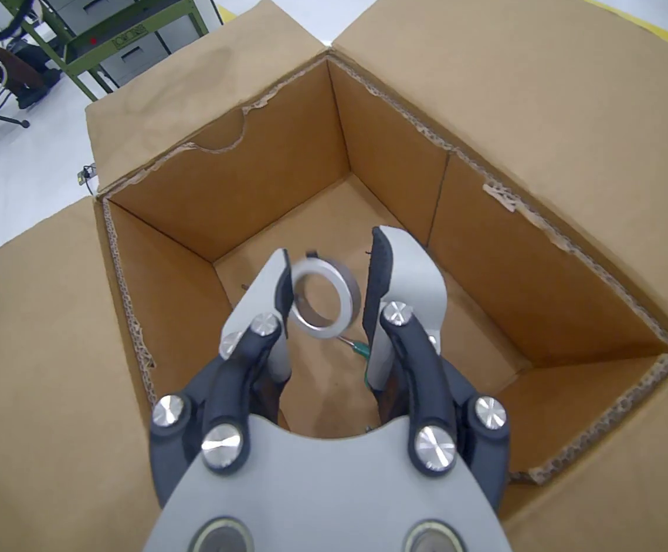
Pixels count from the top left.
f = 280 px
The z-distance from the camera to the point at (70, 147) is 1.509 m.
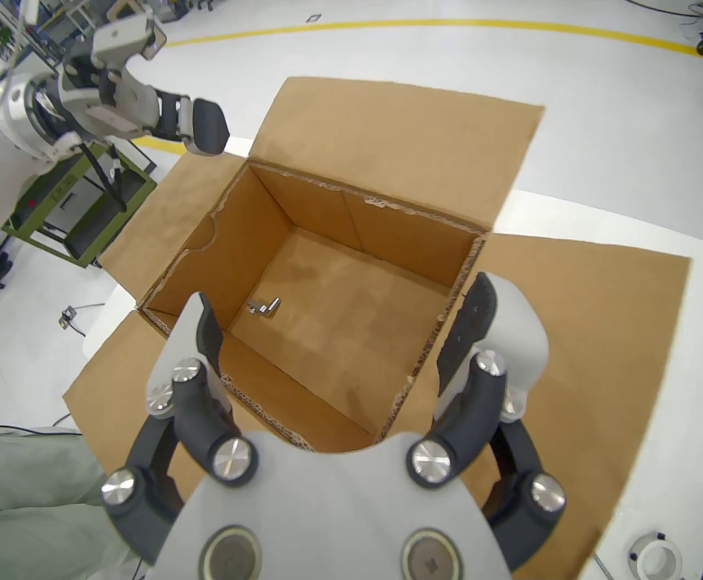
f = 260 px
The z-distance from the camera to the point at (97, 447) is 0.227 m.
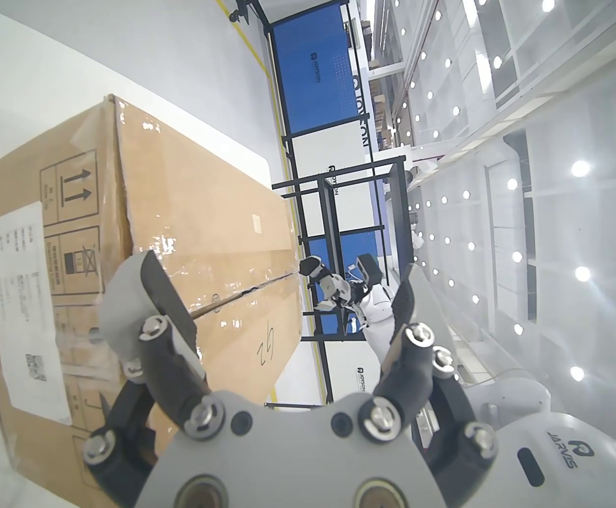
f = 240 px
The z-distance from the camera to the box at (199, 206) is 0.158 m.
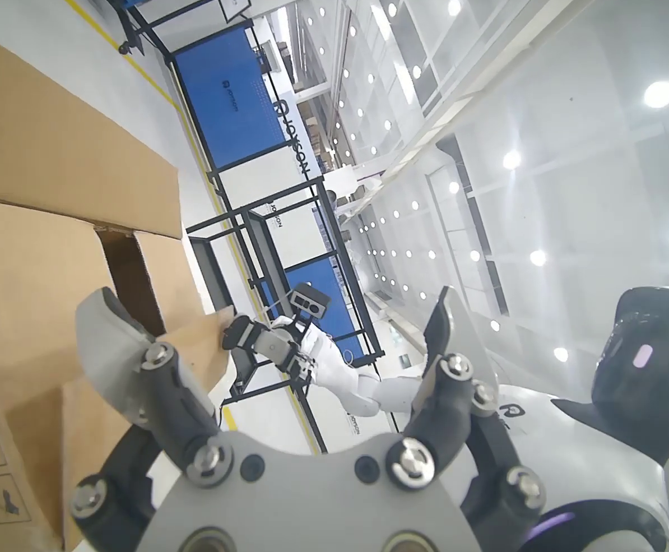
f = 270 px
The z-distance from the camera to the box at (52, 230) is 0.191 m.
